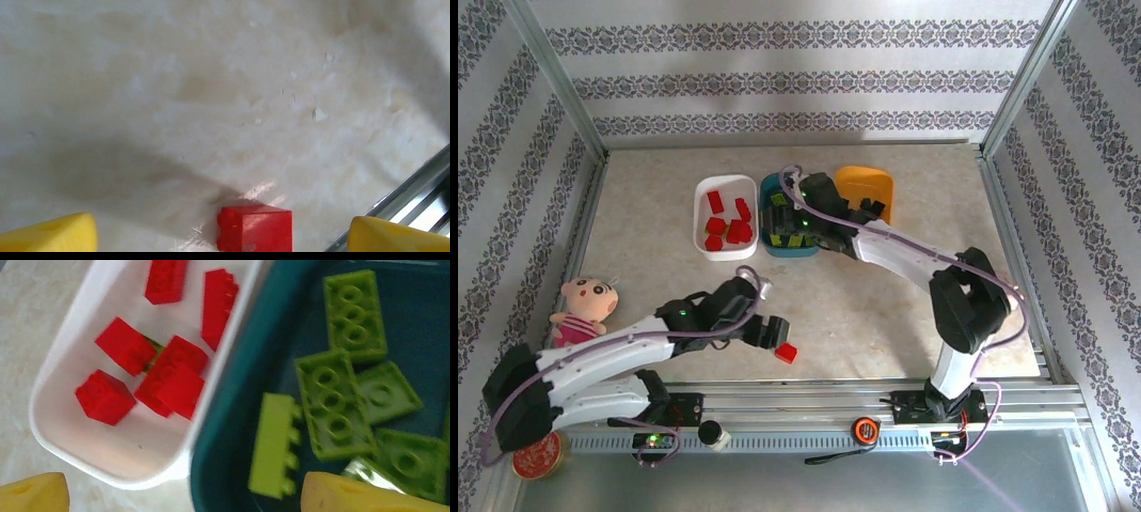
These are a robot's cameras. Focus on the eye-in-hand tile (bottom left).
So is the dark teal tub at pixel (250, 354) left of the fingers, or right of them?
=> In this image, the dark teal tub at pixel (250, 354) sits on the gripper's right.
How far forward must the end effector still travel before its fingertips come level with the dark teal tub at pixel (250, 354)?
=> The gripper's remaining advance to be level with the dark teal tub at pixel (250, 354) is 13.0 centimetres.
